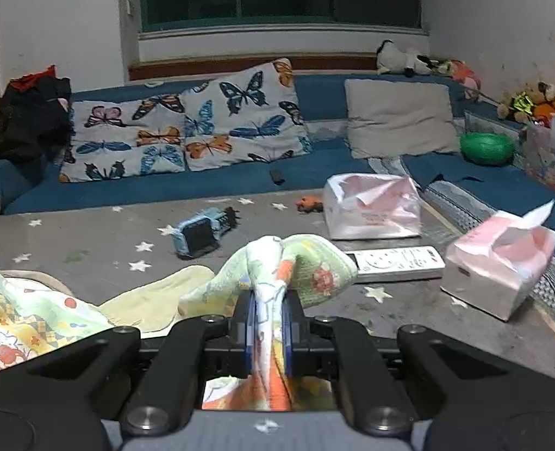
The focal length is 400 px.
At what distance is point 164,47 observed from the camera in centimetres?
235.6

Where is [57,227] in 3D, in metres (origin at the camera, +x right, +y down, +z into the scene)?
(-0.330, 0.006, 0.545)

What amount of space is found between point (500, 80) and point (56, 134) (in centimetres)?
237.6

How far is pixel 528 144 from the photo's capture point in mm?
1501

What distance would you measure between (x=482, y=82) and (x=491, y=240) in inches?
87.69

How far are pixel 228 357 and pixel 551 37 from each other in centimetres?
214.6

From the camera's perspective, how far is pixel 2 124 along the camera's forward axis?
144.1 centimetres

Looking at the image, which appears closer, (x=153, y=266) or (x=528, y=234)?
(x=528, y=234)

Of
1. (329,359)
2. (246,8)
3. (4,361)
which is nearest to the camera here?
(329,359)

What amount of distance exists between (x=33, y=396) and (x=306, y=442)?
0.148 feet

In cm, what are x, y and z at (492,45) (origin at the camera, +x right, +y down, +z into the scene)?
(127.3, -103.2, 195.7)

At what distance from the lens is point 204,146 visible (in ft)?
6.024

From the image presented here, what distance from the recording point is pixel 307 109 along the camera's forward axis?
6.552ft

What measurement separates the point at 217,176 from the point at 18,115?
0.941 m

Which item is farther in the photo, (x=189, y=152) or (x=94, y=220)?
(x=189, y=152)

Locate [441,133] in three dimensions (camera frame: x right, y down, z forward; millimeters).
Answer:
(842, -459, 1908)

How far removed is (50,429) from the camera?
0.048m

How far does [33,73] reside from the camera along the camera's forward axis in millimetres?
1838

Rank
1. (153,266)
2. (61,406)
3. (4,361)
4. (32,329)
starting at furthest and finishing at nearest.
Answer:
(153,266) > (32,329) > (4,361) > (61,406)

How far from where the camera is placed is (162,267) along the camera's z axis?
0.451 m

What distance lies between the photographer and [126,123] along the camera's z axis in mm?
1806

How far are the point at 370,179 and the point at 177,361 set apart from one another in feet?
1.517

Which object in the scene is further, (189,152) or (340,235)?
(189,152)
